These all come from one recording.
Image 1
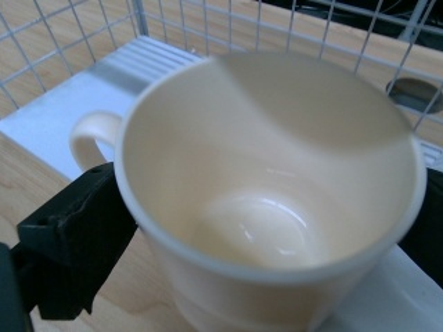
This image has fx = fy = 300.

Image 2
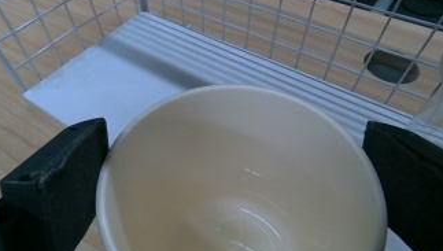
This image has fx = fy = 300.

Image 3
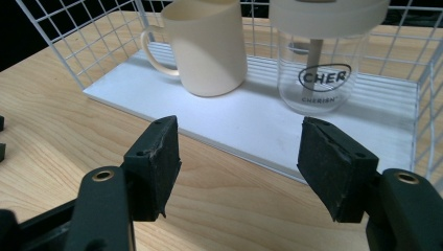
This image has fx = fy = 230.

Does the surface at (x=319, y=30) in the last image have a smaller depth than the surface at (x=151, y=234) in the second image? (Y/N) N
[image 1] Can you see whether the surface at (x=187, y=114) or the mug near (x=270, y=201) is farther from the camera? mug near (x=270, y=201)
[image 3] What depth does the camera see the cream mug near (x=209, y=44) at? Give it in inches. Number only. 8.7
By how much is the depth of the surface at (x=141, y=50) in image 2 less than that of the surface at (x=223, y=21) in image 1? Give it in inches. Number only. 2.2
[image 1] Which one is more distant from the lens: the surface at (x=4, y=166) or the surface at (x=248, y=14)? surface at (x=248, y=14)
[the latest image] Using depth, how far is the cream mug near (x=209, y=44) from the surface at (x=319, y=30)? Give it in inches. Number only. 4.1
